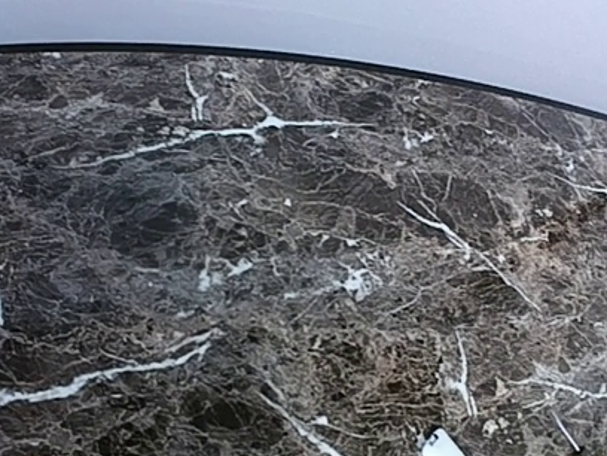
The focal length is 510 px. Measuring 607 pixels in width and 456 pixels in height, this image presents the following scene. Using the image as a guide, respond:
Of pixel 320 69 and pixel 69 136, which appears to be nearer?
pixel 69 136

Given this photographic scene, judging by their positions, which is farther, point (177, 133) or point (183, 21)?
point (183, 21)

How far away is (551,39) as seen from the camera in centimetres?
57.0

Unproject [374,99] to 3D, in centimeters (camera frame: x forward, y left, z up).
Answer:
(51.1, -7.4, 13.2)

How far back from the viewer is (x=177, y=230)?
36.9 centimetres

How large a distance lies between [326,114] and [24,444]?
376 millimetres

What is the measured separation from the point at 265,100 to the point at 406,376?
0.270 m

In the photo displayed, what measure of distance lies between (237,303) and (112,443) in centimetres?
13.0

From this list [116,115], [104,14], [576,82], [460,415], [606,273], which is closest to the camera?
[460,415]

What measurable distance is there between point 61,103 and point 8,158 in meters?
0.071

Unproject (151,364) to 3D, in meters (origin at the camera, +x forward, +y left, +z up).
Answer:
(0.314, 0.099, -0.089)

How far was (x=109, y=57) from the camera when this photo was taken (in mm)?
437

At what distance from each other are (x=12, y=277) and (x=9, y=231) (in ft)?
0.123

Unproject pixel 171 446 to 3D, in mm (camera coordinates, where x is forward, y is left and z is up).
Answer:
(292, 81, -136)

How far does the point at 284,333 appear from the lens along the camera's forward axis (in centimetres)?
35.5

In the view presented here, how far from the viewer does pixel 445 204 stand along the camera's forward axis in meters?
0.467

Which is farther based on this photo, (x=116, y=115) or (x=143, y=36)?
(x=143, y=36)

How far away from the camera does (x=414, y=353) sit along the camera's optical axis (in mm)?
379

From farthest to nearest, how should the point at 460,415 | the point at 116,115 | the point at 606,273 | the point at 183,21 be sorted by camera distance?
the point at 606,273
the point at 183,21
the point at 116,115
the point at 460,415

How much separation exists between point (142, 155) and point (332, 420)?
9.81 inches

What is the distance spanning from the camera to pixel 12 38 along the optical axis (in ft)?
1.393

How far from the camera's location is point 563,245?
1.639 ft

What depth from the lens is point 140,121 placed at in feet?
1.340
